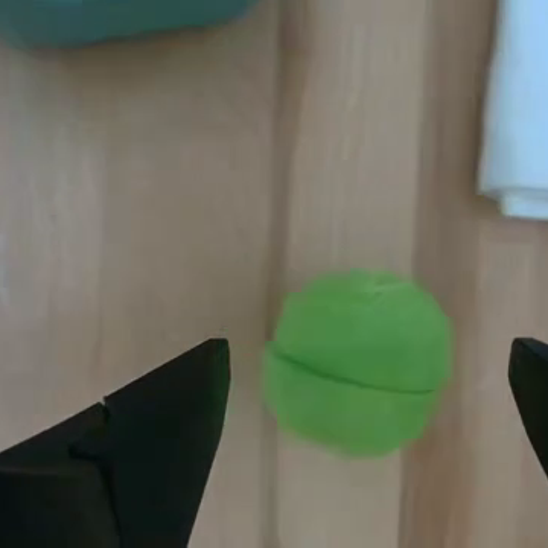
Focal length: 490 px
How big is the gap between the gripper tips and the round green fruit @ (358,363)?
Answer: 7 millimeters
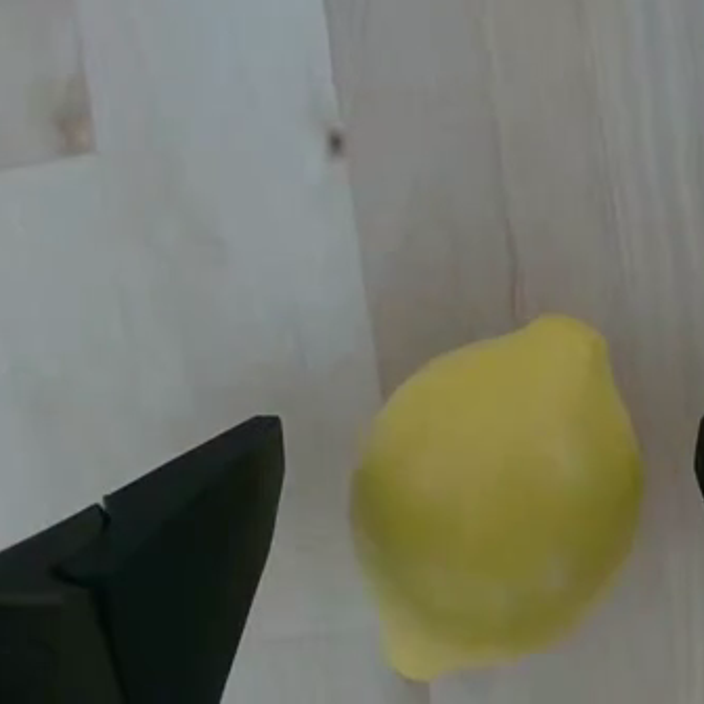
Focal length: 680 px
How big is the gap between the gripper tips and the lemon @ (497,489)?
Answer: 21 millimeters
